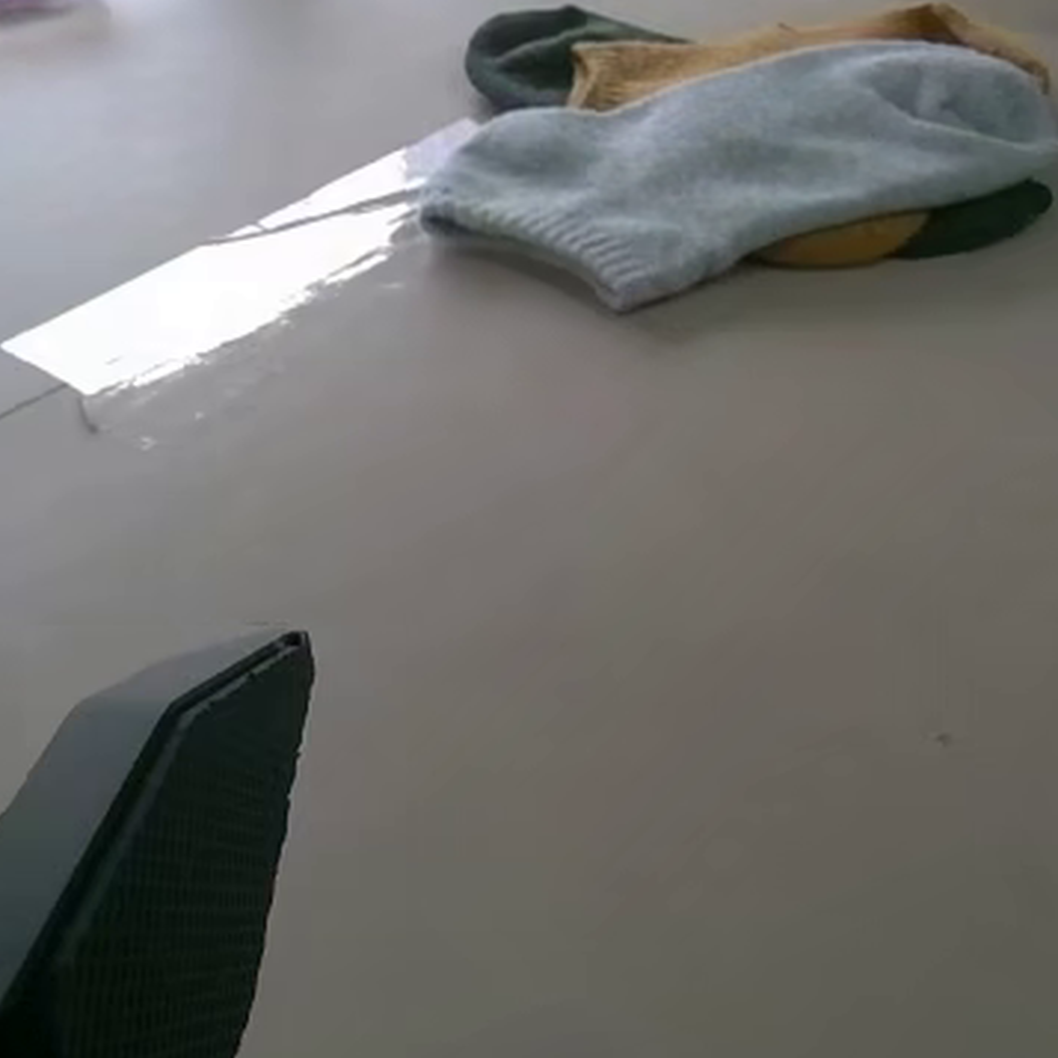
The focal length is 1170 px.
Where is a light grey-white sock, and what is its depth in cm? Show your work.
Pixel: (650, 194)
Endpoints: (450, 236), (1050, 108)
Span in the image = sqrt((1050 - 450)^2 + (236 - 108)^2) = 614 px
True span ≈ 17.3 cm
Depth = focal length * true span / span in the image = 1170 * 17.3 / 614 = 33.0 cm
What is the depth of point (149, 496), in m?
0.23
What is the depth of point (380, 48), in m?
0.41
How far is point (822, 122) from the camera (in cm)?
31.8
